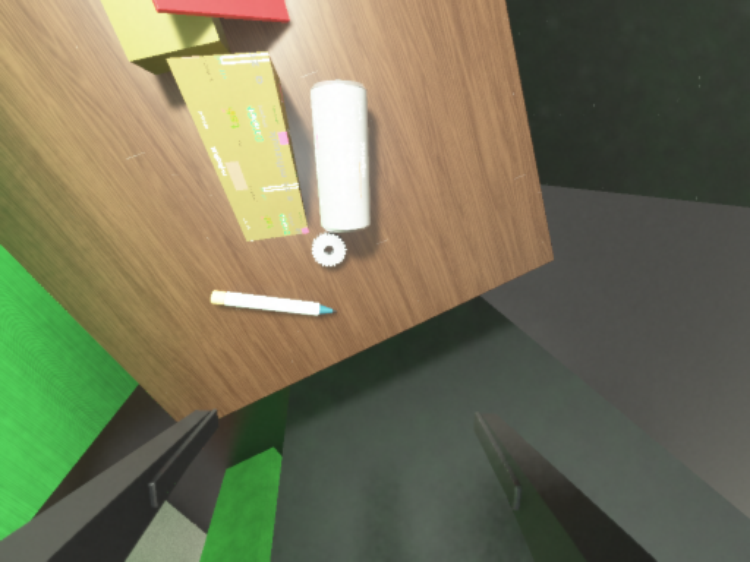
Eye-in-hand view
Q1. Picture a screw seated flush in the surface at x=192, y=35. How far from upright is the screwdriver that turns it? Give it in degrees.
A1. 0

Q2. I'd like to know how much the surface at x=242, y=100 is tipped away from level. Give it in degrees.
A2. 28

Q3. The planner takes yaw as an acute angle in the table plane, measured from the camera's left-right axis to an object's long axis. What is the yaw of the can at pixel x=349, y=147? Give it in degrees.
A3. 89

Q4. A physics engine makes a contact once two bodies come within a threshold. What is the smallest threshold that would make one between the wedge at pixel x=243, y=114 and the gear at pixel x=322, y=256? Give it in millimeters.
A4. 9

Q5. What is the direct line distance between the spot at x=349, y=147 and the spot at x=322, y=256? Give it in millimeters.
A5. 126

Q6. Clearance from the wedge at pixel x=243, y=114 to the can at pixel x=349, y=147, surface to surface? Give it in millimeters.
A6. 19

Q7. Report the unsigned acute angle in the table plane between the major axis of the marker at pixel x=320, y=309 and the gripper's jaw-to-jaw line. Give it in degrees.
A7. 12

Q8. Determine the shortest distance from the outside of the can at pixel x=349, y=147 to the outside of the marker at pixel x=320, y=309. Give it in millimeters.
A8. 98

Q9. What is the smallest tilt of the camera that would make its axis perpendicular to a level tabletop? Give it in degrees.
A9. 23

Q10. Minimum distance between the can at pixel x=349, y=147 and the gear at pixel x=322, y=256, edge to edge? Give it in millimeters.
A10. 8

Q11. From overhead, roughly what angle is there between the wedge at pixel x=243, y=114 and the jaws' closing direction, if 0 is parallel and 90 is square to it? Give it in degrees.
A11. 83

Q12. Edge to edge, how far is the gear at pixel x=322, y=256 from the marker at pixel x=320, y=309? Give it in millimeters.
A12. 51

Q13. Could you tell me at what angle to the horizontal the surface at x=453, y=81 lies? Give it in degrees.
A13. 0

